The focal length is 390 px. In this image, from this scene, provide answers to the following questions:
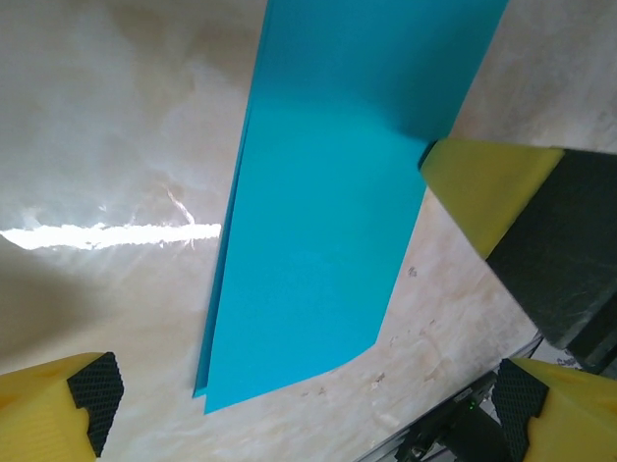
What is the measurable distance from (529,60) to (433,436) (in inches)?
15.56

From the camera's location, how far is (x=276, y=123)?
10.7cm

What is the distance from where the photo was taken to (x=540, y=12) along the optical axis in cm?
16.2

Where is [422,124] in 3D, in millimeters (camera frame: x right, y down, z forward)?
(44, -41, 149)

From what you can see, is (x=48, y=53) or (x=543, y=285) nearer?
(x=48, y=53)

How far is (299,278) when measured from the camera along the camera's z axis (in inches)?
5.82

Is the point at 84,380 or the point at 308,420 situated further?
the point at 308,420

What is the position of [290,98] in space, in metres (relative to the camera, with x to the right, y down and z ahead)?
(-0.005, -0.036, 0.106)

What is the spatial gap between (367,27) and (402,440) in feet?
1.334

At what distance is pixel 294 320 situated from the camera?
0.160 m

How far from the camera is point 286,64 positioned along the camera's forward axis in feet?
0.326

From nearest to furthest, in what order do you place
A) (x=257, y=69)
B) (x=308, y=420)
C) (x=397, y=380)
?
(x=257, y=69) → (x=308, y=420) → (x=397, y=380)

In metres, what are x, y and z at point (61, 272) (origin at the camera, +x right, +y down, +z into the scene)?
(-0.058, 0.010, 0.089)

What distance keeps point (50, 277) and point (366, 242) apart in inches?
4.53

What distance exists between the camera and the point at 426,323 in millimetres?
264

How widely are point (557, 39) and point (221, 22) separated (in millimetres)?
174

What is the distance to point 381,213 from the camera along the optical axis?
161 millimetres

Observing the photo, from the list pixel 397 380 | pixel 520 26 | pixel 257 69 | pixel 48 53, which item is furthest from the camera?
pixel 397 380

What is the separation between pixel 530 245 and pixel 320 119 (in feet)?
0.226

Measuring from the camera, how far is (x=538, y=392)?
0.078 m

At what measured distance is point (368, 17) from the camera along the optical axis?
108 mm

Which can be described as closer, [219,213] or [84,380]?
[84,380]
